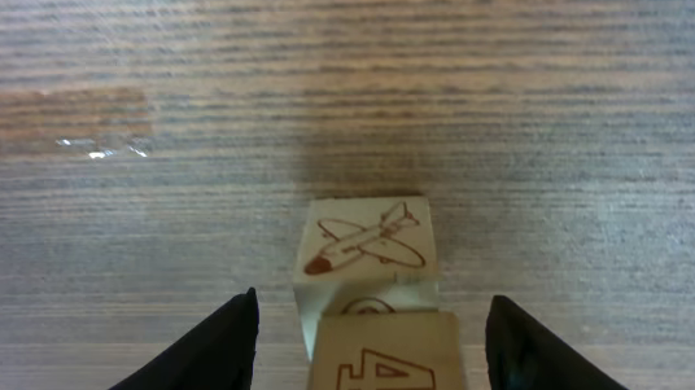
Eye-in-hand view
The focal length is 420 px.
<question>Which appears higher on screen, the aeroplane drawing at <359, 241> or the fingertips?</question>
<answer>The aeroplane drawing at <359, 241></answer>
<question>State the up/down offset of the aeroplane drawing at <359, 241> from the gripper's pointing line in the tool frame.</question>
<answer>Up 17 millimetres</answer>
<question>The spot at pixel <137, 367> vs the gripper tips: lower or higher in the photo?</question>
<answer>Lower</answer>
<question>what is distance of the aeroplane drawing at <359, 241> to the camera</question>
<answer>92 millimetres</answer>
